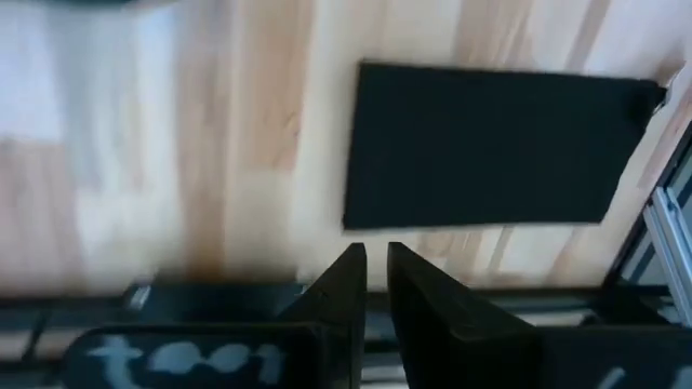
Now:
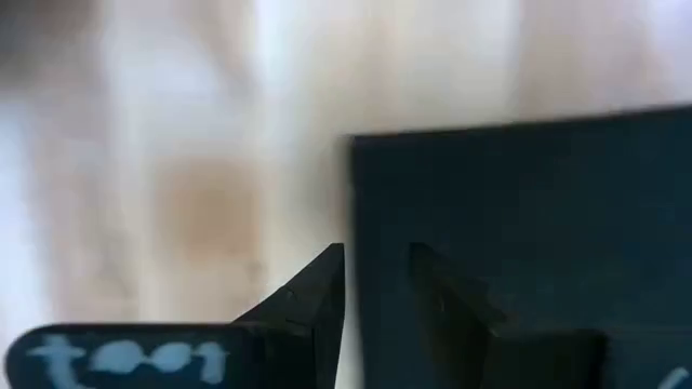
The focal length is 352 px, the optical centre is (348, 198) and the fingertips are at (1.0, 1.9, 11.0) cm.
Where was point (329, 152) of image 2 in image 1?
[346, 69]
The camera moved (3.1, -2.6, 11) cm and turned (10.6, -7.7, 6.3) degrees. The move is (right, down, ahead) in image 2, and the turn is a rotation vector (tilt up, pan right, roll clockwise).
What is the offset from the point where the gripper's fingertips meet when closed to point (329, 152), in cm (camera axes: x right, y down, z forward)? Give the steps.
Same point in image 1: (346, 69)
Lens distortion: small
Without the rotation = (346, 69) rotated by (-10.6, 7.7, -6.3) degrees = (382, 137)
Disparity in x = 382 - 329 = 53 px
Pixels from centre = 382 - 348 = 34 px
Depth = (focal length × move right - pixels from centre × move ahead) / disparity = (352 × 3.1 - 34 × 11) / 53 = (1091.2 - 374) / 53 = 717.2 / 53 = 13.5 cm
Right of the camera = (x - centre x) × depth / focal length = (329 - 348) × 13.5 / 352 = -0.7 cm
Down from the camera = (y - centre y) × depth / focal length = (152 - 198) × 13.5 / 352 = -1.8 cm
From the fingertips = (right, down, depth) - fingertips = (-0.7, -1.8, 13.5) - (1.0, 1.9, 11.0) = (-1.7, -3.7, 2.5) cm
Would the fingertips close on that exact spot? no
